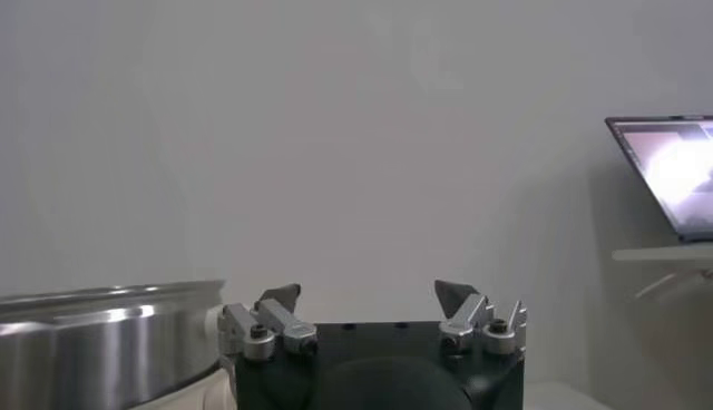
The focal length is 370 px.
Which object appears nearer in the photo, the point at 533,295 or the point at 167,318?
the point at 167,318

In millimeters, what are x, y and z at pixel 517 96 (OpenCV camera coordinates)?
(283, -206, 652)

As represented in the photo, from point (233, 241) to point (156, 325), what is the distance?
0.384 metres

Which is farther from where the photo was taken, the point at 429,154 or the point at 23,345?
the point at 429,154

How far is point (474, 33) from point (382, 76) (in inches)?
7.26

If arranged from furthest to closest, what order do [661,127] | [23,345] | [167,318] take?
[661,127], [167,318], [23,345]

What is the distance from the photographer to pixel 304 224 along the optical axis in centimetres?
62.8

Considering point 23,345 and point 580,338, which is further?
point 580,338

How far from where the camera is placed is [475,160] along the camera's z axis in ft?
2.094

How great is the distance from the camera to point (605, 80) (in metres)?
0.662

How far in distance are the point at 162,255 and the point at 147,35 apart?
391mm

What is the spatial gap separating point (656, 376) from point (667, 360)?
0.032 m

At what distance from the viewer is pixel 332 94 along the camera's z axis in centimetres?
64.4

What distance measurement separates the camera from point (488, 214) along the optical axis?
24.77 inches

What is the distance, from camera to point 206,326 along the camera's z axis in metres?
0.292

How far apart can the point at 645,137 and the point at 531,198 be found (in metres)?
0.194

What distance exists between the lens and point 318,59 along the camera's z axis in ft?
2.123

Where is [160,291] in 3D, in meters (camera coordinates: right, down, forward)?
(-0.139, 0.056, 0.255)

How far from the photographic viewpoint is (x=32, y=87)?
636mm

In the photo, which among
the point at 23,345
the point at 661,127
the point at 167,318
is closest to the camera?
the point at 23,345

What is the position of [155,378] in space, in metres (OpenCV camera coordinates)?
(-0.138, 0.113, 0.247)

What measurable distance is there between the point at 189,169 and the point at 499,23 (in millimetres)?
611

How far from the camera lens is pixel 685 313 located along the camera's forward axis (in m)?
0.611
